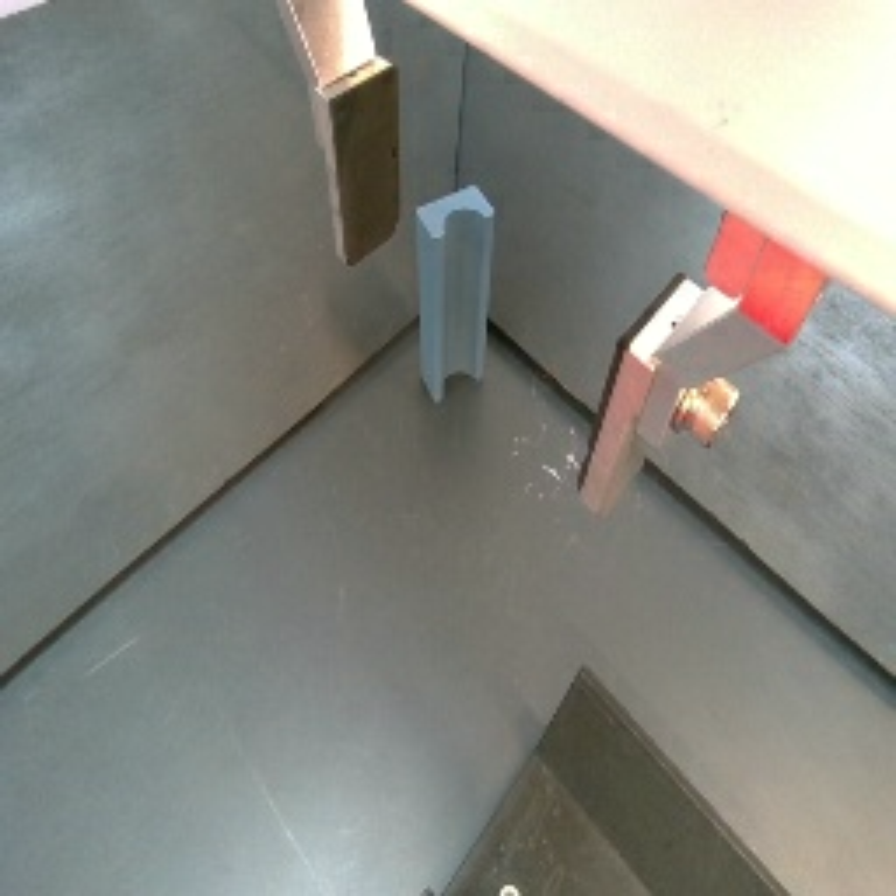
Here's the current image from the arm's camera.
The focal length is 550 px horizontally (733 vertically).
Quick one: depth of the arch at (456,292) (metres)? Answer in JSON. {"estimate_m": 0.345}
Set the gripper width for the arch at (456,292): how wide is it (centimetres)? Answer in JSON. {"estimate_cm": 4.1}
